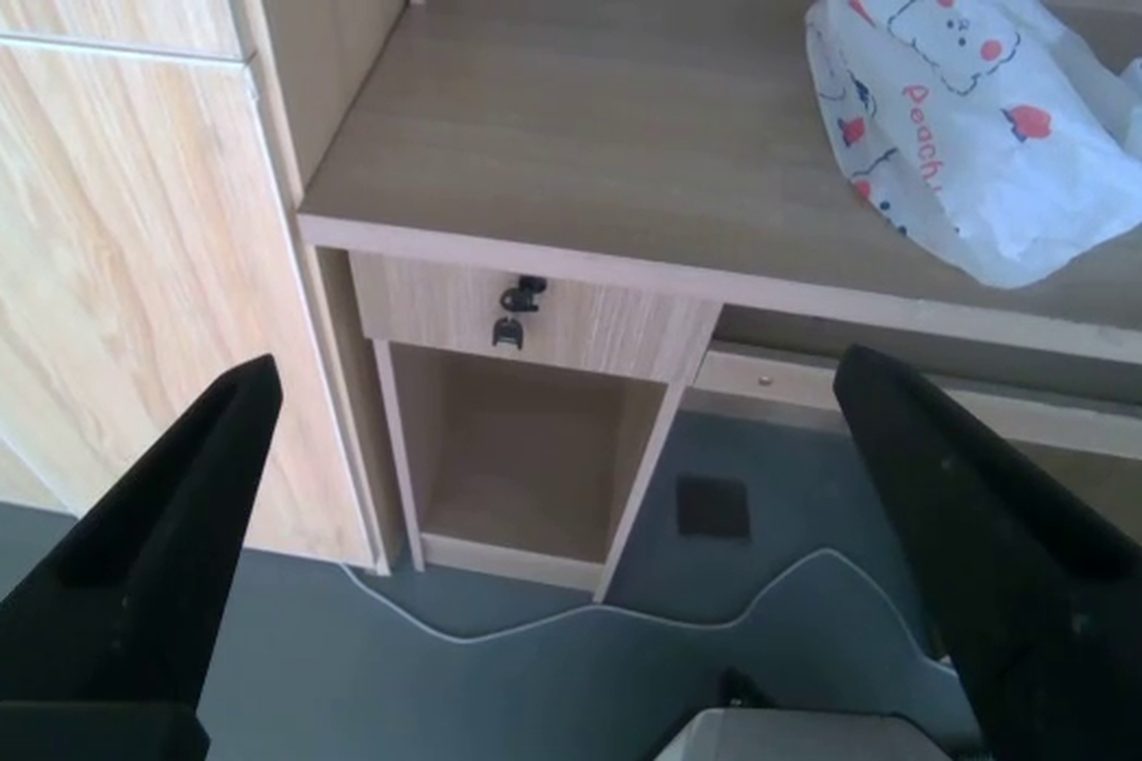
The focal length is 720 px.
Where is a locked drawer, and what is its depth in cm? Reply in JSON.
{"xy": [578, 325], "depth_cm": 59.6}
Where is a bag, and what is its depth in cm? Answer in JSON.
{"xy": [1003, 149], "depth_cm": 46.3}
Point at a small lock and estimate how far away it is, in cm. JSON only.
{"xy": [511, 334], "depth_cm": 58.6}
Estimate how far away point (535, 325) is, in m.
0.600
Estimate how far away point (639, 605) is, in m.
1.108
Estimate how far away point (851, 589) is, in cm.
112.4
